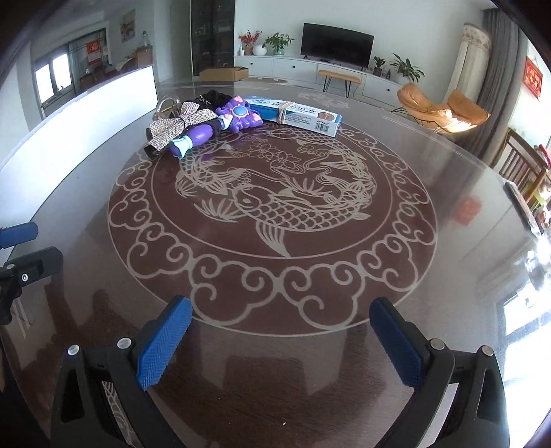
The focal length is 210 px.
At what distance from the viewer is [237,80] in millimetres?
2149

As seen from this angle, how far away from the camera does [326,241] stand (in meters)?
0.15

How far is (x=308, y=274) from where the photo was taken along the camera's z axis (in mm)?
137

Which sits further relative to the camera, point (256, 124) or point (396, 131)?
point (396, 131)

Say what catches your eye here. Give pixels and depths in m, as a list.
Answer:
- blue-and-white carton (296, 114): 0.251 m
- purple toy (240, 112): 0.235 m
- desk (310, 293): 0.129 m

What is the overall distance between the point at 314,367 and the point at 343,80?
2821mm

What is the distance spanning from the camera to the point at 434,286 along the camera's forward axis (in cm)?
13.4

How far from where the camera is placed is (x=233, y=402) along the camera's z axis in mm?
85

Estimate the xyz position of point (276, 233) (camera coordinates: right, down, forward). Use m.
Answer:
(-0.002, -0.002, 0.155)

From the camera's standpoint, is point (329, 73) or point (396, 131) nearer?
point (396, 131)

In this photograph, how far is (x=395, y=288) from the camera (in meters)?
0.13

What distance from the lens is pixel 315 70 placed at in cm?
201.7

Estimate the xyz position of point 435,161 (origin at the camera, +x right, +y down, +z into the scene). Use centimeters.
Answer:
(27.0, -12.9, 27.5)

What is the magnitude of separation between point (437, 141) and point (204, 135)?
0.48 metres

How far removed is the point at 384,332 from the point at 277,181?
0.15 m

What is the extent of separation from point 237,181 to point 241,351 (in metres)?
0.14

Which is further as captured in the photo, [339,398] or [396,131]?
[396,131]

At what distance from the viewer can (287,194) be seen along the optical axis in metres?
0.18
